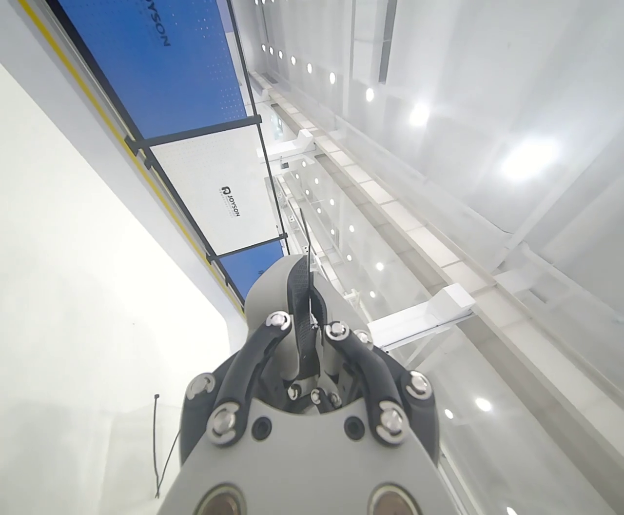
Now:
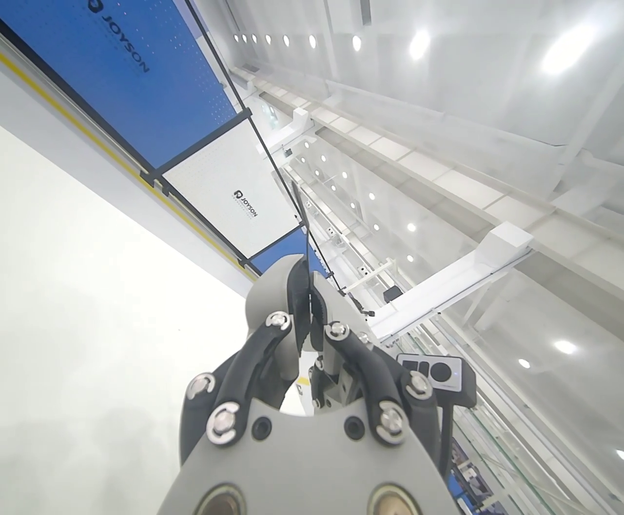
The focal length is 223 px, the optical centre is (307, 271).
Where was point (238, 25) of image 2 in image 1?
[268, 37]
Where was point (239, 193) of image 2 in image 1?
[227, 189]
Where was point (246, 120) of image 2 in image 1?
[255, 125]
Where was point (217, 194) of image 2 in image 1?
[204, 183]
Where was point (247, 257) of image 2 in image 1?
[217, 254]
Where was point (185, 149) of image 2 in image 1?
[184, 131]
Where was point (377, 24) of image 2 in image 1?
[390, 86]
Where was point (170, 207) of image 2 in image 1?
[149, 183]
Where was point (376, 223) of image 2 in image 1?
[350, 253]
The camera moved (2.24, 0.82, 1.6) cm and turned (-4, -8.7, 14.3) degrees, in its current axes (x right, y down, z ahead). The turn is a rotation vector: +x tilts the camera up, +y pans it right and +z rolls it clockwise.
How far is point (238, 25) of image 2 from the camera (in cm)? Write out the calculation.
In image 1: (268, 37)
Lens distortion: too large to triangulate
Depth by eye ≈ 602.9 cm
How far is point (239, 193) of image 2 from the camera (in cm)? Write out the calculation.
In image 1: (227, 189)
Lens distortion: small
Corrected for the turn = (227, 189) rotated by (4, 8.7, -14.3) degrees = (243, 193)
Disparity in x = 243 − 239 = 4 px, too small to triangulate
Depth by eye ≈ 237.4 cm
